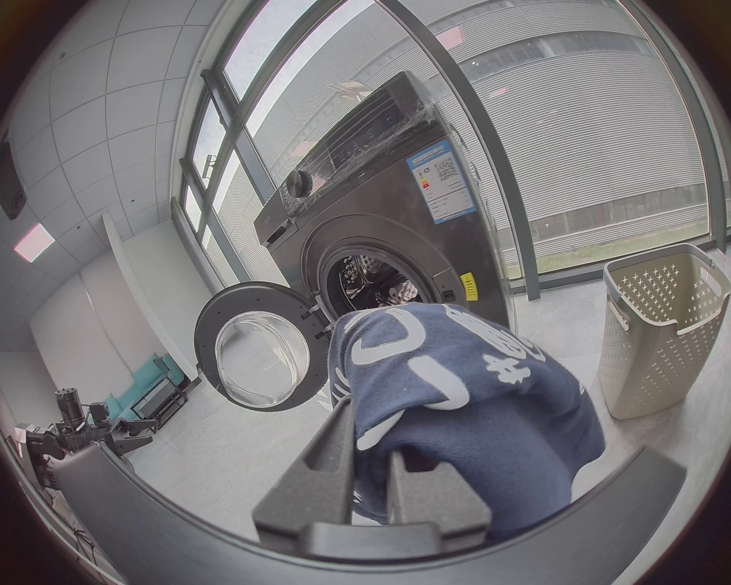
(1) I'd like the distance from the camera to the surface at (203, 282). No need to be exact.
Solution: About 317cm.
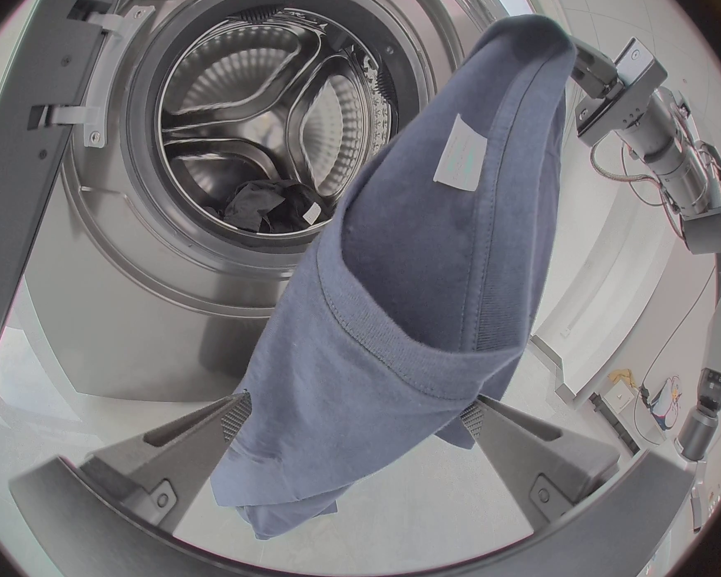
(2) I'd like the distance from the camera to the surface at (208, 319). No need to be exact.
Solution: About 22cm.
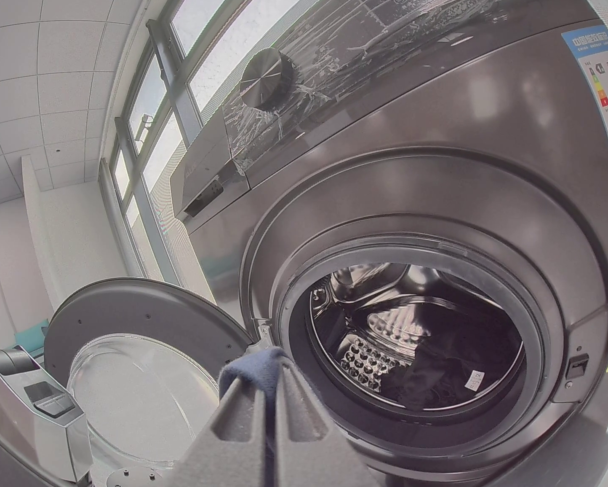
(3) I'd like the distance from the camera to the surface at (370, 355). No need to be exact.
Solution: About 52cm.
